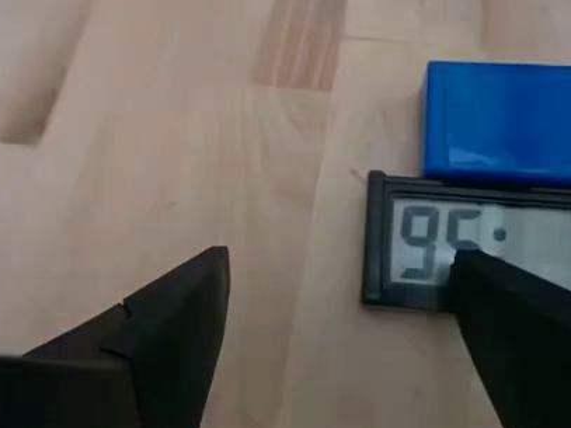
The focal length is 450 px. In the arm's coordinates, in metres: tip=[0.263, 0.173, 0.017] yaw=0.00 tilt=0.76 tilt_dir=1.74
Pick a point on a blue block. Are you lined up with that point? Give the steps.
Blue block: pixel (546, 128)
Spot straight below the gripper: (343, 278)
Offset right in the picture ≈ 0.055 m
Offset up in the picture ≈ 0.035 m
Picture right, in the arm's axes = (cos(yaw), sin(yaw)) = (cos(0.00), sin(0.00)) = (1.000, 0.000)
Picture up, in the arm's axes = (-sin(yaw), cos(yaw)) = (0.000, 1.000)
Move = offset right × picture right + offset up × picture up = 0.055 × (1.000, 0.000) + 0.035 × (0.000, 1.000) = (0.055, 0.035) m
Goal = tip + move = (0.263, 0.173) + (0.055, 0.035) = (0.318, 0.208) m
Length of the move = √(0.055² + 0.035²) = 0.065 m
Lined up (within 0.02 m)? 0.065 ≥ 0.02, so no
